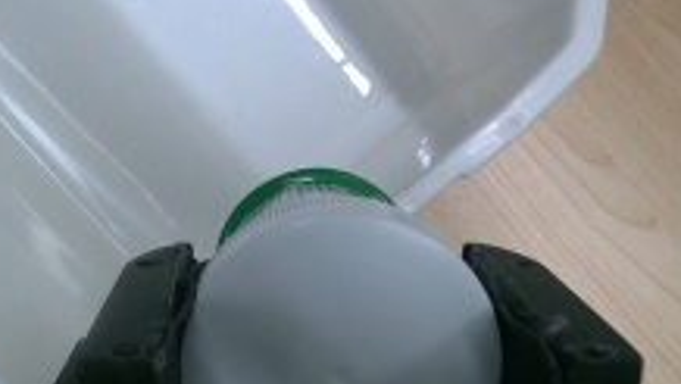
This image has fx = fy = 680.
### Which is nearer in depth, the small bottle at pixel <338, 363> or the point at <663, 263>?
The small bottle at pixel <338, 363>

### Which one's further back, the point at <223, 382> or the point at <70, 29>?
The point at <70, 29>

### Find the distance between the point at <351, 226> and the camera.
8.3 centimeters

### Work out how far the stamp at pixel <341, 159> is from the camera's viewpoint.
The camera can't see the stamp from here.

